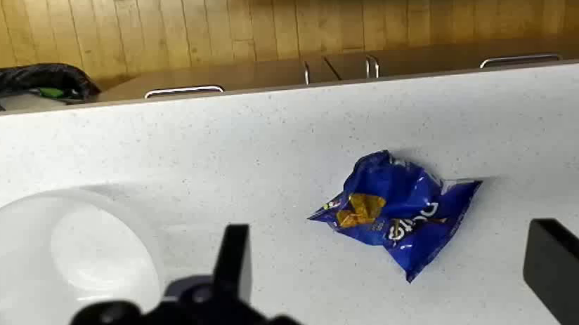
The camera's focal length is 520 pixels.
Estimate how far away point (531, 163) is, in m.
0.57
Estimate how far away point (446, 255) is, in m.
0.61
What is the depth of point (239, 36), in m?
1.37
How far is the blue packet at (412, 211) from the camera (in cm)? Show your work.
Real size ~ 12.7 cm
Endpoints: (351, 172), (452, 236)
Apparent size = sqrt((452 - 351)**2 + (236 - 172)**2) = 120 px
Depth = focal length * real size / apparent size = 520 * 12.7 / 120 = 55.0 cm
